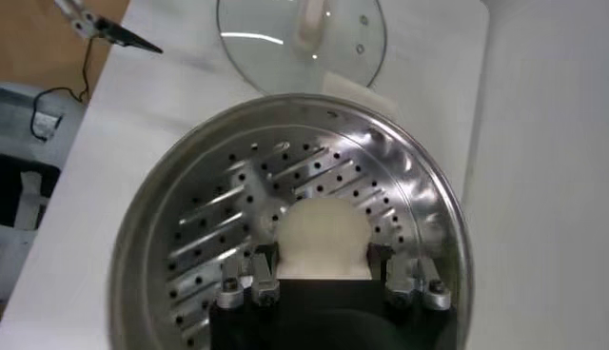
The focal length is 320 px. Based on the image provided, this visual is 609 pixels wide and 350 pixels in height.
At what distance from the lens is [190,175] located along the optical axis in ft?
0.974

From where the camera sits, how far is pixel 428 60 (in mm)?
572

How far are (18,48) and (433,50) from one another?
4.470ft

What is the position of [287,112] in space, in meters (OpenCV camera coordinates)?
(-0.019, -0.062, 0.296)

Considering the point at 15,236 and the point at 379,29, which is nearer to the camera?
the point at 379,29

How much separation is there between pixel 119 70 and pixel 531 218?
0.613m

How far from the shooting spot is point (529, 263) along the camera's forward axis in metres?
0.413

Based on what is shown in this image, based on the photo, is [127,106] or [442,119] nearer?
[127,106]

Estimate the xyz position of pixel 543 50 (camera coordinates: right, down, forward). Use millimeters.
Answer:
(358, -194, 475)

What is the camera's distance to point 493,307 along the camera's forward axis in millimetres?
445

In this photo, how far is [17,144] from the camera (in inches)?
33.75

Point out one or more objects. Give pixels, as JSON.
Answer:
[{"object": "cream-white baozi", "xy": [324, 233]}]

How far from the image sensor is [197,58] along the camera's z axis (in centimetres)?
47.7

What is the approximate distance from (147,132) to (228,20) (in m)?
0.215

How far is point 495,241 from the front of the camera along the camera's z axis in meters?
0.476

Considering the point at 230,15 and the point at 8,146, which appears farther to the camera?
the point at 8,146

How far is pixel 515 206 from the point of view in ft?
1.495

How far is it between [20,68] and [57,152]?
486 millimetres
